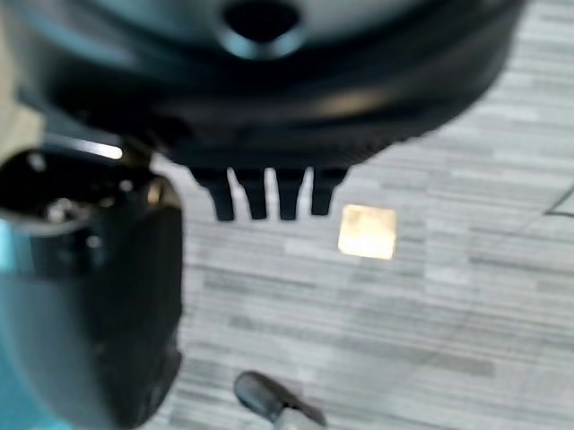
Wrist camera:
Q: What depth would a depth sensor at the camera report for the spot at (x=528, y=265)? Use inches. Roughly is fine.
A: about 22 inches
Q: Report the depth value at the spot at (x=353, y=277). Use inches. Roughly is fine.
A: about 24 inches
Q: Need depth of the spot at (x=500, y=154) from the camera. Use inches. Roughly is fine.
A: about 25 inches
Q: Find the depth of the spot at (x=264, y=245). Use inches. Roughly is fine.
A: about 26 inches
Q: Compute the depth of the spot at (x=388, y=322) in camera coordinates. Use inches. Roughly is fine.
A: about 22 inches
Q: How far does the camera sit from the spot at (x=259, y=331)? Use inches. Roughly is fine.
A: about 24 inches
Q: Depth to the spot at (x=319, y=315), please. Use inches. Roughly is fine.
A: about 23 inches
